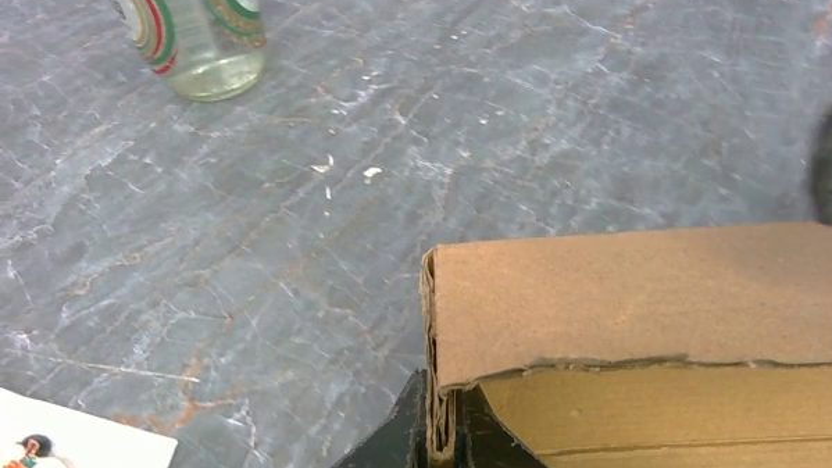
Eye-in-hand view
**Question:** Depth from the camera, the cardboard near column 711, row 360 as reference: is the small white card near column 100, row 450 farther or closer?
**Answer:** Farther

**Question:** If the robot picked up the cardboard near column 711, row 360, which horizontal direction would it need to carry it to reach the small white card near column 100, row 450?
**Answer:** Left

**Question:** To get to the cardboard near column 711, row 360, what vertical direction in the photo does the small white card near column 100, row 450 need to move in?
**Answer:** Up

